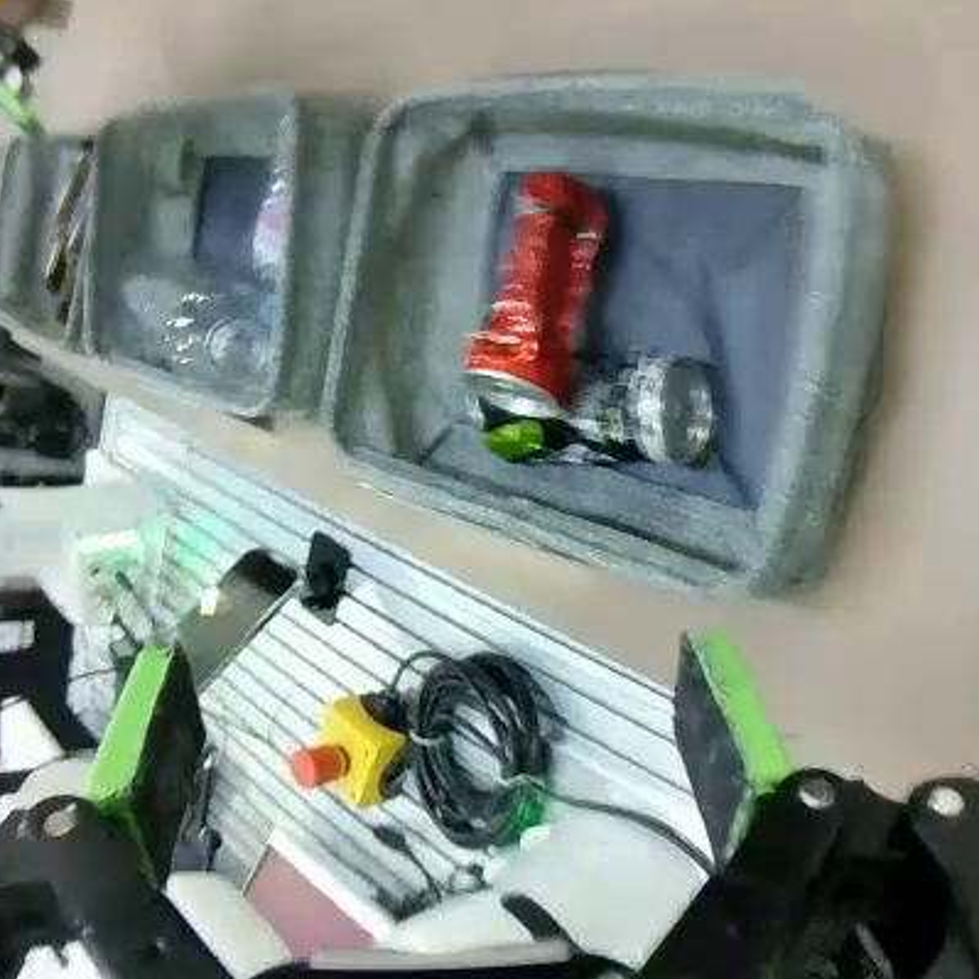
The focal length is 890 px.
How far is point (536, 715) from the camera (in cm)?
66.5
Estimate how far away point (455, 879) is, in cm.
72.2
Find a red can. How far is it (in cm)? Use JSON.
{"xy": [523, 349], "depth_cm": 44.5}
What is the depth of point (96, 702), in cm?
119.9
